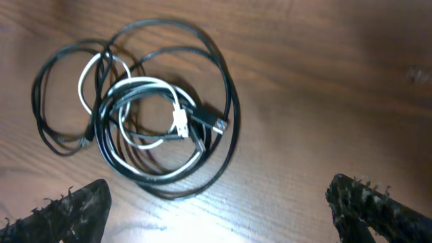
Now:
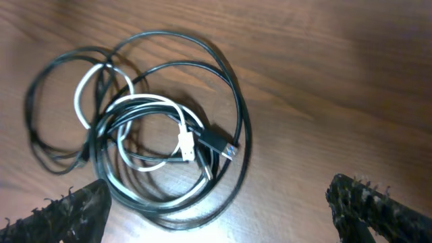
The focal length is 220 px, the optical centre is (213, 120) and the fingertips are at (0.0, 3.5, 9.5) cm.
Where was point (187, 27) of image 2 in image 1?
[177, 15]
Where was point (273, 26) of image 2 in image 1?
[256, 11]
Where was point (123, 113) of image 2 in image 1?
[121, 95]
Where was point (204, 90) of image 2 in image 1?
[196, 73]
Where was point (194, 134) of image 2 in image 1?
[186, 111]
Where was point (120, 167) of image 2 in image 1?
[122, 146]
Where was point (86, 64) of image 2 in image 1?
[87, 55]
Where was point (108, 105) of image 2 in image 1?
[108, 90]
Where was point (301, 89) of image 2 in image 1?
[284, 68]
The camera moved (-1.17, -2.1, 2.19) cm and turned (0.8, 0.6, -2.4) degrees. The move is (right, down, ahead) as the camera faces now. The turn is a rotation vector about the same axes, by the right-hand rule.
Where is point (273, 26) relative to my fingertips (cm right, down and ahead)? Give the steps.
In image 1: (256, 11)
Lens distortion: small
With the camera's turn undone = (256, 11) rotated by (-0.8, -0.6, 2.4) degrees = (258, 17)
Shift in x = 258 - 273 = -15 px
Pixels from centre = 258 - 213 = 45 px
Depth = (focal length * move right - pixels from centre * move ahead) / shift = (220 * (-1.17) - 45 * 2.19) / (-15) = (-257.4 - 98.55) / (-15) = -355.95 / (-15) = 23.7 cm
Right of the camera = (x - centre x) * depth / focal length = (273 - 213) * 23.7 / 220 = 6.5 cm
Down from the camera = (y - centre y) * depth / focal length = (26 - 120) * 23.7 / 220 = -10.1 cm
From the fingertips = (right, down, depth) - fingertips = (6.5, -10.1, 23.7) - (0.0, 3.5, 9.5) = (6.5, -13.6, 14.2) cm
If I closed now, would that point be between the fingertips? no
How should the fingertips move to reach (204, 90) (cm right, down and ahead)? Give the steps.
In image 1: (196, 73)
Lens distortion: small
With the camera's turn undone = (196, 73) rotated by (-0.8, -0.6, 2.4) degrees = (196, 75)
Shift in y = 75 - 90 = -15 px
Pixels from centre = 75 - 120 = -45 px
Depth = (focal length * move down - pixels from centre * move ahead) / shift = (220 * (-2.1) - (-45) * 2.19) / (-15) = (-462 - (-98.55)) / (-15) = -363.45 / (-15) = 24.2 cm
Right of the camera = (x - centre x) * depth / focal length = (204 - 213) * 24.2 / 220 = -1.0 cm
Down from the camera = (y - centre y) * depth / focal length = (90 - 120) * 24.2 / 220 = -3.3 cm
From the fingertips = (right, down, depth) - fingertips = (-1.0, -3.3, 24.2) - (0.0, 3.5, 9.5) = (-1.0, -6.8, 14.7) cm
If I closed now, would that point be between the fingertips? no
